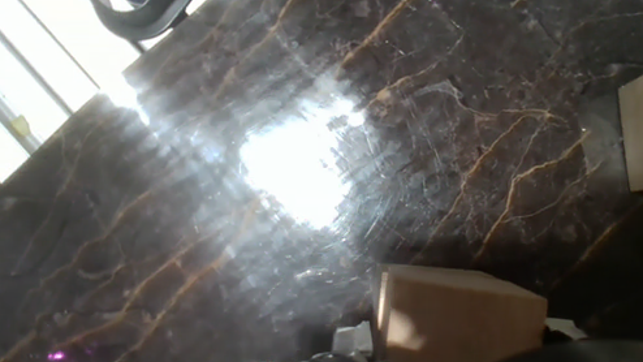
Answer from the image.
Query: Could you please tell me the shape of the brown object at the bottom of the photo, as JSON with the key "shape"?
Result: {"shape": "box-like"}
Query: In three-dimensional space, how far apart are the surface at 246,242 and the spot at pixel 456,319? (Unit: mm) Leave out the unit.
Result: 129
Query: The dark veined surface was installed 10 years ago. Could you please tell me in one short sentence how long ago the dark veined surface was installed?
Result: It was installed 10 years ago.
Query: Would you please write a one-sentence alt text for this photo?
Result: A dark, gold-veined stone-look surface reflects a bright glare, with a brown box-like object at the bottom.
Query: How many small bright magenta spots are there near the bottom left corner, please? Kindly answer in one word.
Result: One
